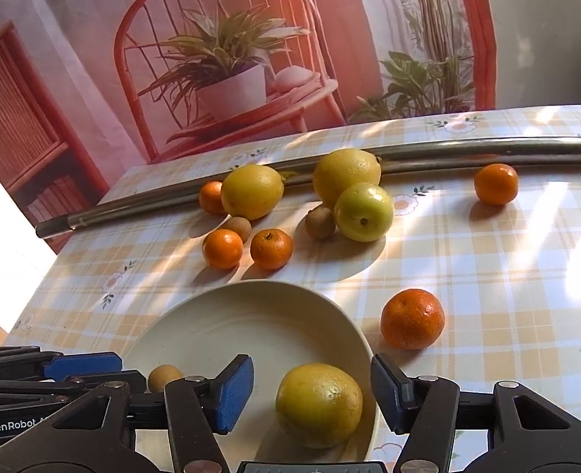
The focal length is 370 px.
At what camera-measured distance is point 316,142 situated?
0.470 metres

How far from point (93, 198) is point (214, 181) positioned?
44.1cm

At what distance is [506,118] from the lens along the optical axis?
38.3 centimetres

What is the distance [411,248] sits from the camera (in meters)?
0.278

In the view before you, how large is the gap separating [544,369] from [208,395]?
0.191 m

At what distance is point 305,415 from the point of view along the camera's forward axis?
16.0 cm

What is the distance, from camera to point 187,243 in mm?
388

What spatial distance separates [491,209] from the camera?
27.9 cm

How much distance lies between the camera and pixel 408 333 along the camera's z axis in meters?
0.198

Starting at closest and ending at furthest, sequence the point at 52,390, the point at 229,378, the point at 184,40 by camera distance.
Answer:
the point at 229,378
the point at 52,390
the point at 184,40

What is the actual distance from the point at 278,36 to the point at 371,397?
683mm

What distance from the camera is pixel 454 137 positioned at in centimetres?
37.8

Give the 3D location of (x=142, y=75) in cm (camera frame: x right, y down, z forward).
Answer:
(-28.1, -30.8, 61.0)

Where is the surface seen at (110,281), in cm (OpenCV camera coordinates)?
(-21.0, 4.7, 38.9)

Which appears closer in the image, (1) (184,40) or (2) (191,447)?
(2) (191,447)

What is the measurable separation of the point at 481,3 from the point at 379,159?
0.755 metres

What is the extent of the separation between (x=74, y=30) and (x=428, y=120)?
619 millimetres

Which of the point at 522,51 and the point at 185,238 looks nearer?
the point at 185,238

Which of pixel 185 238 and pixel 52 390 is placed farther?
pixel 185 238

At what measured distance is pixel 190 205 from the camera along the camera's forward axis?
1.475 feet

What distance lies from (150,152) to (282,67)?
0.315m

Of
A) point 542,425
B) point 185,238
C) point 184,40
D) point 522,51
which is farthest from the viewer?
point 522,51

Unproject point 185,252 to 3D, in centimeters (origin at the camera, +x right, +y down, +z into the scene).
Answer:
(-11.1, 1.6, 37.7)
